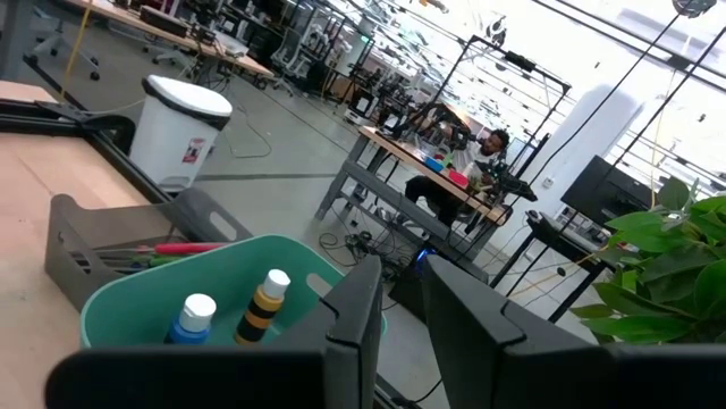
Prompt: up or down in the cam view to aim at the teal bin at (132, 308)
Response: Down.

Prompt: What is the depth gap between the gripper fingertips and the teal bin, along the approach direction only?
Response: Approx. 15.4 centimeters.

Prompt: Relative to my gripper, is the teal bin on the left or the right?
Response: Left.

